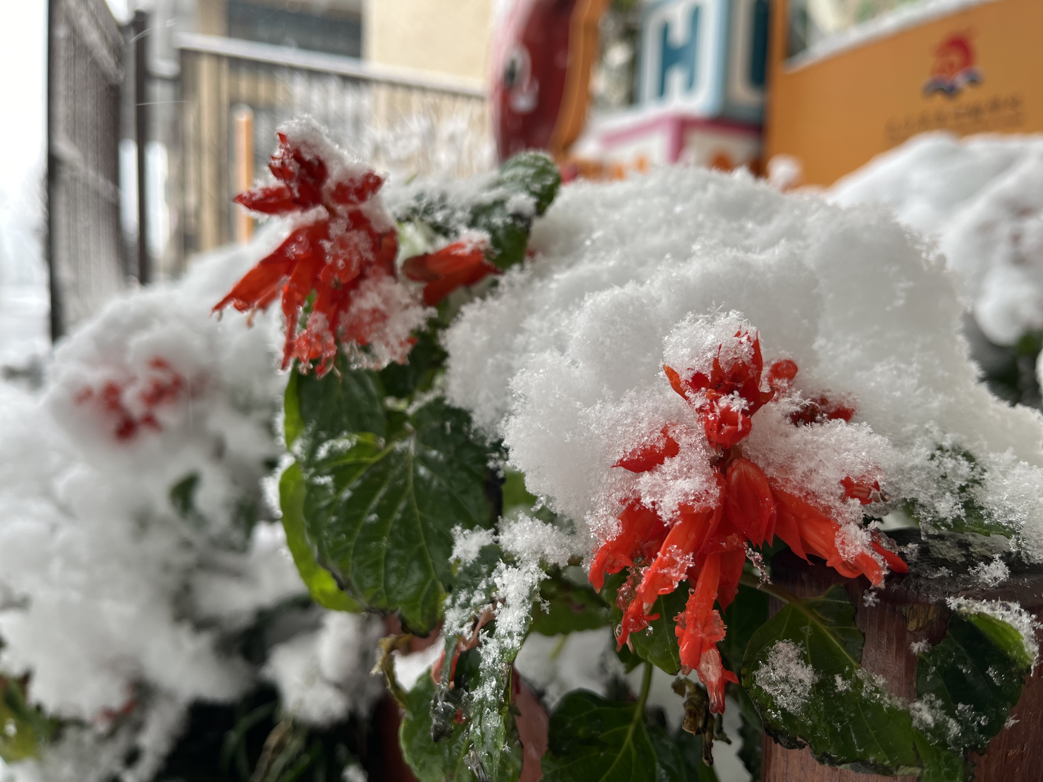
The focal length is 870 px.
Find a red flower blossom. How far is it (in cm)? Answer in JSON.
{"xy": [728, 512], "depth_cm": 19.6}
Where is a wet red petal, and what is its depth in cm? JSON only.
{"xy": [678, 550], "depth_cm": 19.1}
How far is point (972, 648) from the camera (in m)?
0.207
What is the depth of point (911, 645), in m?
0.210
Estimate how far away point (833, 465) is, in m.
0.205
